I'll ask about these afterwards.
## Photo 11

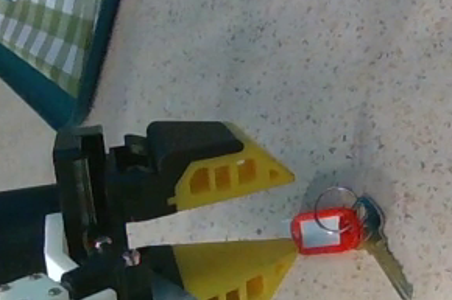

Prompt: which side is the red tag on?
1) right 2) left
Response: 1)

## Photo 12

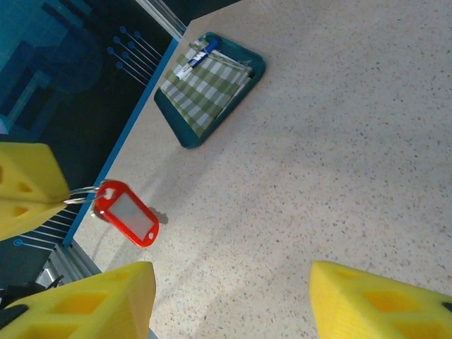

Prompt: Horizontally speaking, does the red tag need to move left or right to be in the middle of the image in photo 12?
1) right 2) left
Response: 1)

